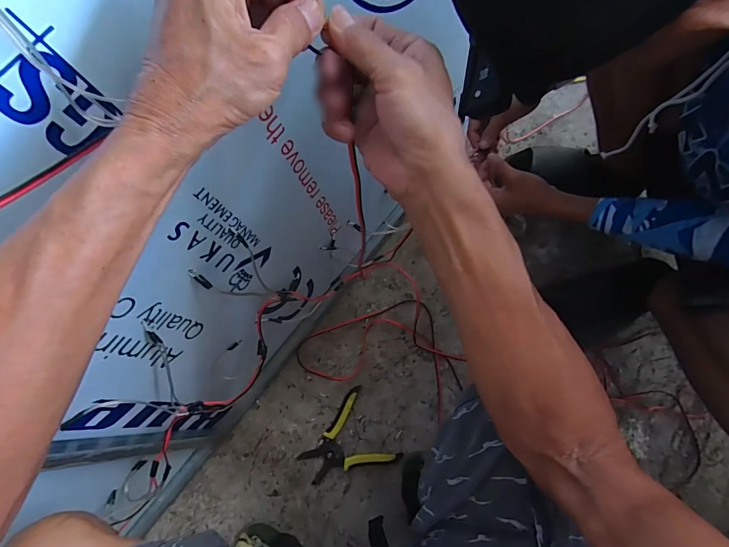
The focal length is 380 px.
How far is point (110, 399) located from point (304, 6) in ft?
1.409

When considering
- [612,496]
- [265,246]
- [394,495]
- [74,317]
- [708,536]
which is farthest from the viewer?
[394,495]

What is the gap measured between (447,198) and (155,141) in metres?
0.167

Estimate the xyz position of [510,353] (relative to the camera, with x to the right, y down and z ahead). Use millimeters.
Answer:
(105, 57, 269)

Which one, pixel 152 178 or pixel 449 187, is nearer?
pixel 152 178

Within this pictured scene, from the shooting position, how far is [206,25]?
18.2 cm

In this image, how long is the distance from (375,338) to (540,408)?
0.421 metres

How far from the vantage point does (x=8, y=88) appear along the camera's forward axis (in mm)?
211

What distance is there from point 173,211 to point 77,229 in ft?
0.572

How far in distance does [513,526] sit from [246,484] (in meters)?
0.460

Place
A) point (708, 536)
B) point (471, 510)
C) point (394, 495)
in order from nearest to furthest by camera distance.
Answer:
point (708, 536) → point (471, 510) → point (394, 495)

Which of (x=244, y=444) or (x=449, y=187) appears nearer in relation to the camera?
(x=449, y=187)

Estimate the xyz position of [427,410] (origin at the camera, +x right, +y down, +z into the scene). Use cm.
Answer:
(11.1, 24.1, 66.2)

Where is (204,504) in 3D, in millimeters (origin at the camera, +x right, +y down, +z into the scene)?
(-268, 388, 629)

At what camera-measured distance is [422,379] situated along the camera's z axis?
0.671 m

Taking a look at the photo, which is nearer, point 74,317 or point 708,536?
point 74,317

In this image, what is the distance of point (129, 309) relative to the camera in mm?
363

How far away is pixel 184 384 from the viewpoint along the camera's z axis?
50.0 cm

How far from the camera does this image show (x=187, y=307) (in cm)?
42.5

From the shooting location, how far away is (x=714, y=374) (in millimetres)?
409

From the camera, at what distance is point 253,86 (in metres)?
0.197

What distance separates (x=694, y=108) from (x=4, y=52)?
584 millimetres

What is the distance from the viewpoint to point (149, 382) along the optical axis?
45.0cm
